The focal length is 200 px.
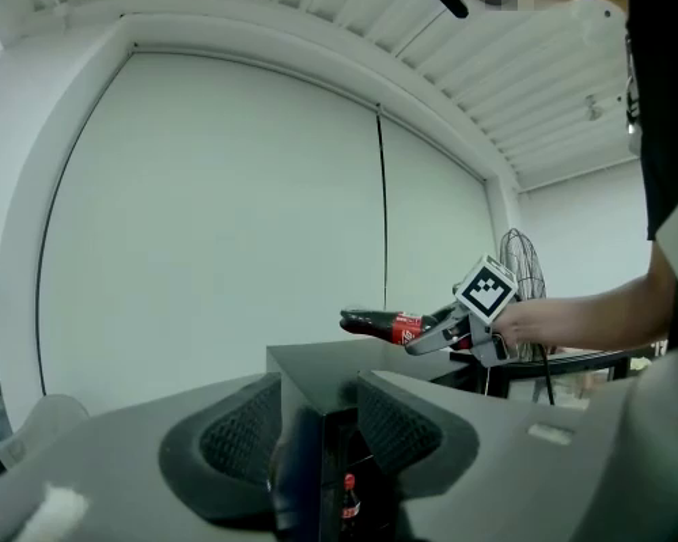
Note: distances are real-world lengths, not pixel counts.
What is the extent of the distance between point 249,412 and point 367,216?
115.1cm

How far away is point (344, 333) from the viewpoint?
1011 mm

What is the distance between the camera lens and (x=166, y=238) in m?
0.647

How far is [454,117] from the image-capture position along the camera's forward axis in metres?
1.497

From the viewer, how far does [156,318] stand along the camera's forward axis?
1.988ft

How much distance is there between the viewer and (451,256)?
156.4 centimetres

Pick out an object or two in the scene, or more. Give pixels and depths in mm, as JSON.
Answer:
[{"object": "fridge", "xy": [303, 364], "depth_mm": 353}, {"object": "held bottle", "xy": [383, 326], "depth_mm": 383}]

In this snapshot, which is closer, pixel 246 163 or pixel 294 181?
pixel 246 163

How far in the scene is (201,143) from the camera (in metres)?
0.727

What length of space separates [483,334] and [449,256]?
4.763 ft

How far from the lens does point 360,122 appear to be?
1.213 meters

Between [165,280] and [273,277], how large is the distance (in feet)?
1.462

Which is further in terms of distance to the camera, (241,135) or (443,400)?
(241,135)

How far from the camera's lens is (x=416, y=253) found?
1335mm

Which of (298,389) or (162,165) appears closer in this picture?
(298,389)

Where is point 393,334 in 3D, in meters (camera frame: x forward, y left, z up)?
(0.370, -0.102, -0.119)

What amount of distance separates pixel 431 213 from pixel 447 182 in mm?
498

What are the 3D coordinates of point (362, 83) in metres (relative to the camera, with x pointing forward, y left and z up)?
(1.105, -0.179, 1.266)
